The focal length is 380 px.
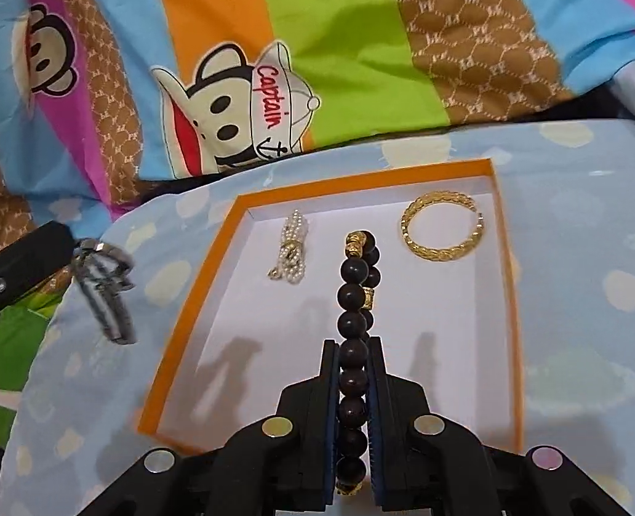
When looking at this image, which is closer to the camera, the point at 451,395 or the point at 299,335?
the point at 451,395

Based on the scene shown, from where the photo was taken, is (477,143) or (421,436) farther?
(477,143)

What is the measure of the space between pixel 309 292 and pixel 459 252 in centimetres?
10.4

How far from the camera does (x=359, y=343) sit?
0.111 metres

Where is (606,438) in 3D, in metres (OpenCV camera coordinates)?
(0.134, 0.086, 0.126)

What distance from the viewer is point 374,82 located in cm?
39.9

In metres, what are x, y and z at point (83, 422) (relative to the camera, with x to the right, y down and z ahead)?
(-0.205, 0.139, 0.260)

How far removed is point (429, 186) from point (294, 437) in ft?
0.742

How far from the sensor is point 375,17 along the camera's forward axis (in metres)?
0.357

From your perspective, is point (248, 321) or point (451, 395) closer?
point (451, 395)

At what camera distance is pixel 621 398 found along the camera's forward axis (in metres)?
0.134

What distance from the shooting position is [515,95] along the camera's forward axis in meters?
0.324

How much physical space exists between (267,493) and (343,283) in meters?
0.197

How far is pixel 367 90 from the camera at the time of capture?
40.3cm

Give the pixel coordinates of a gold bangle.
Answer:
(440,233)

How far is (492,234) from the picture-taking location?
22.9 centimetres

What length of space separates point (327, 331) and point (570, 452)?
0.516 feet

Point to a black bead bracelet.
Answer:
[354, 301]

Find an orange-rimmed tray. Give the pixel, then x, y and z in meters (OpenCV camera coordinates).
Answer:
(508, 276), at (0.107, 0.011, 0.196)

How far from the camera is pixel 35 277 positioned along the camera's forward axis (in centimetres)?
11.1

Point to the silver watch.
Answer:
(108, 289)
